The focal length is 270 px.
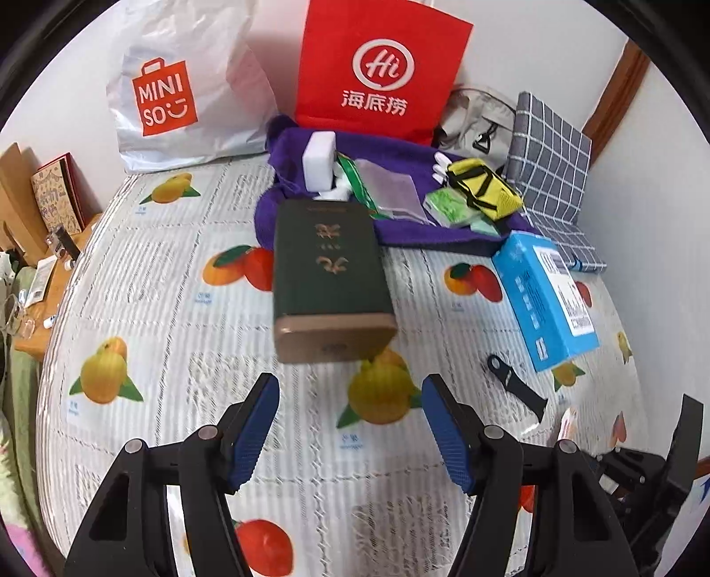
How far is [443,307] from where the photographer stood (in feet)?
0.862

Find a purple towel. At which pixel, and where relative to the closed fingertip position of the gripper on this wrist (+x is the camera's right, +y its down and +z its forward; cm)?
(400, 226), offset (4.9, -11.6, 12.8)

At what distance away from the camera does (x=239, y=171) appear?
310 millimetres

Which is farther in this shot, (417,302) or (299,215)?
(417,302)

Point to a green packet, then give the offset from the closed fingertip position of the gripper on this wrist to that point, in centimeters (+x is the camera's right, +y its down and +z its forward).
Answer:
(451,207), offset (12.3, -15.9, 17.1)

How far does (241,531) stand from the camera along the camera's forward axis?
132mm

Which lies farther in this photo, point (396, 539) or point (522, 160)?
point (522, 160)

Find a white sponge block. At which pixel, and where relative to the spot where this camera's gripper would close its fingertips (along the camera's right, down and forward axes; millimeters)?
(318, 162), offset (-35, -195, 138)

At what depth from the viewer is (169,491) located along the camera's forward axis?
13.3cm

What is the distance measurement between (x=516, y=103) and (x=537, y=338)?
0.393m

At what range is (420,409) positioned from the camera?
0.676ft

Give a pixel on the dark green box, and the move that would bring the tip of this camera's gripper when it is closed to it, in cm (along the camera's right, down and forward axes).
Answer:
(331, 275), offset (-1.2, -5.6, 4.7)

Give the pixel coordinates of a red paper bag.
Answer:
[377, 67]

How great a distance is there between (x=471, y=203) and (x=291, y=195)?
21.4cm

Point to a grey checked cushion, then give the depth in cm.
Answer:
(550, 169), 34.8 cm

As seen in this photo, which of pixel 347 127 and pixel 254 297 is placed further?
pixel 347 127

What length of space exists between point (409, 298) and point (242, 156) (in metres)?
0.307

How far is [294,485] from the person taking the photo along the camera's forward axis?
160mm

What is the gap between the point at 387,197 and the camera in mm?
307

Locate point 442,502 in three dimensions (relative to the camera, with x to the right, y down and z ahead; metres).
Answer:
(0.073, 0.154, 0.168)

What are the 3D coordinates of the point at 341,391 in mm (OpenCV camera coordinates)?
(-7, 64, 204)

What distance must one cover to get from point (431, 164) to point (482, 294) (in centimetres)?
24.4

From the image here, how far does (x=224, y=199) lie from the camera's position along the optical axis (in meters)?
0.280
